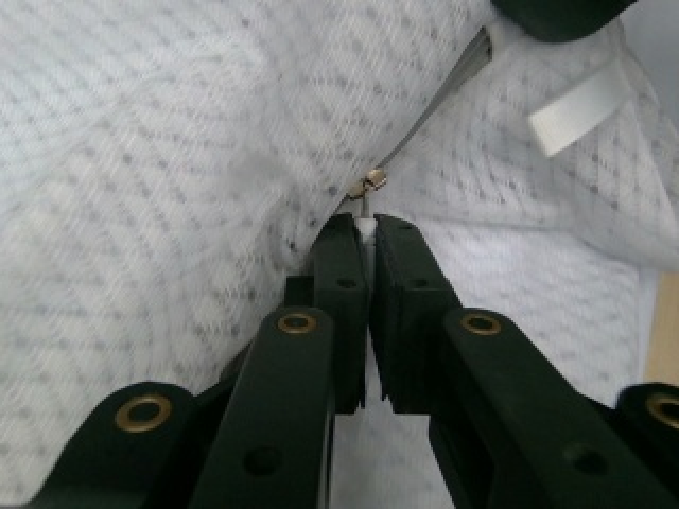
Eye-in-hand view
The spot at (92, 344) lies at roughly 10.1 cm from the camera.
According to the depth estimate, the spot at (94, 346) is 10.1 cm from the camera.
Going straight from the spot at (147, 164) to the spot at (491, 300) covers 9.6 cm.
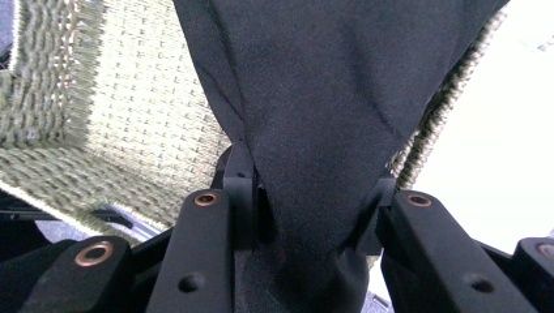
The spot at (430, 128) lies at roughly 16.9 cm from the camera.
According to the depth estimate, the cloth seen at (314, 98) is 8.1 cm from the camera.
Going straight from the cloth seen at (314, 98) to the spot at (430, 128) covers 12.0 cm.
